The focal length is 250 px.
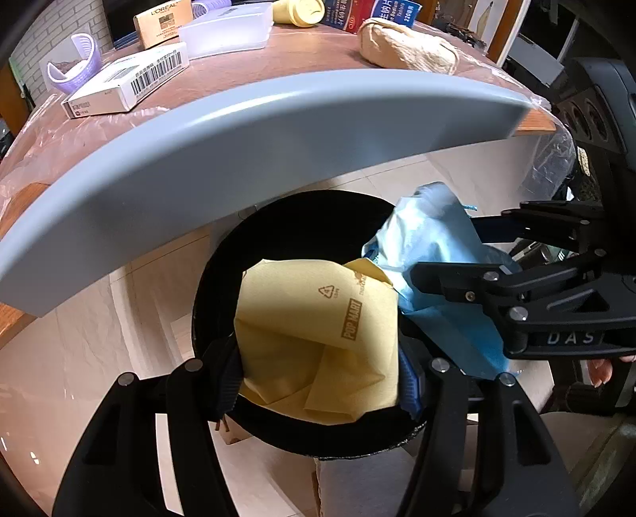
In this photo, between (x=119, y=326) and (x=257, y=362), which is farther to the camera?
(x=119, y=326)

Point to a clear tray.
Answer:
(226, 31)

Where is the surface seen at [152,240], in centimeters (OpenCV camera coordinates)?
(-5.0, -0.6, 6.3)

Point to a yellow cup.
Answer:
(298, 12)

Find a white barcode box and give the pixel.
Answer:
[127,80]

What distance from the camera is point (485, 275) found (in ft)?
0.281

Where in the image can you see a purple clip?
(75, 67)

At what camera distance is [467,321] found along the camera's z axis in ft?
0.339

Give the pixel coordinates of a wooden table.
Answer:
(301, 52)

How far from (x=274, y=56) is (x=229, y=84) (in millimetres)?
40

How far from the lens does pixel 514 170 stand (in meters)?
1.303

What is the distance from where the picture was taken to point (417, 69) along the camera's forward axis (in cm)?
8.5

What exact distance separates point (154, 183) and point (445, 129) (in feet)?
0.348

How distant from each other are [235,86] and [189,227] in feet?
0.216

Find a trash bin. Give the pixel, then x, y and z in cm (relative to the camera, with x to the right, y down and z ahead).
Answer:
[294,222], at (-2.0, -3.5, 22.4)

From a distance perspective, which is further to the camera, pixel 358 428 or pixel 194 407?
pixel 358 428

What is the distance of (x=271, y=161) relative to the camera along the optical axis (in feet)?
0.204

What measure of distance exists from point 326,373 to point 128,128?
0.412 ft

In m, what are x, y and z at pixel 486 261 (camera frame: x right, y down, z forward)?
(0.102, 0.001, 0.119)

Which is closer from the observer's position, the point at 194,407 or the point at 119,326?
the point at 194,407

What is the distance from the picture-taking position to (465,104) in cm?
7.0

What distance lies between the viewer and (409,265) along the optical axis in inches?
4.95

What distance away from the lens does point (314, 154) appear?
67 mm
